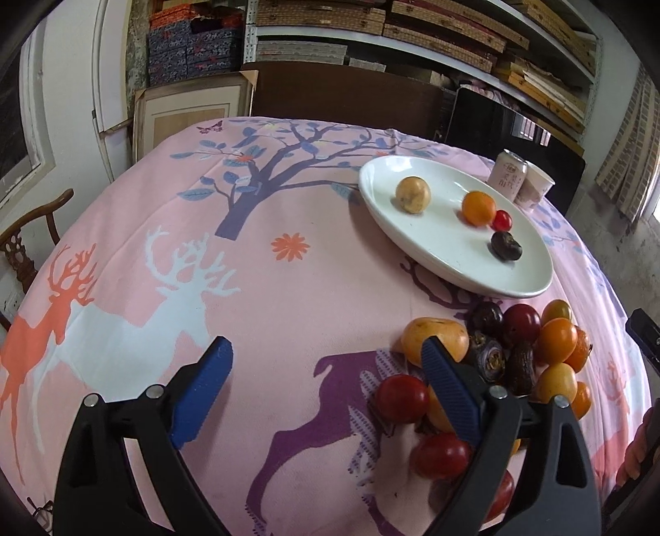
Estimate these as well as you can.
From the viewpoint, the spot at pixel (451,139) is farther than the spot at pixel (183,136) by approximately 20.2 in.
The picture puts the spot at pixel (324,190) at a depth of 11.1 in.
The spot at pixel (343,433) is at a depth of 4.8 in.
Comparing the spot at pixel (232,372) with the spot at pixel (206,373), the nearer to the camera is the spot at pixel (206,373).
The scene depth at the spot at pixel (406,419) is 4.5 in.
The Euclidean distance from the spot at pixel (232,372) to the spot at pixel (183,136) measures 18.7 in.
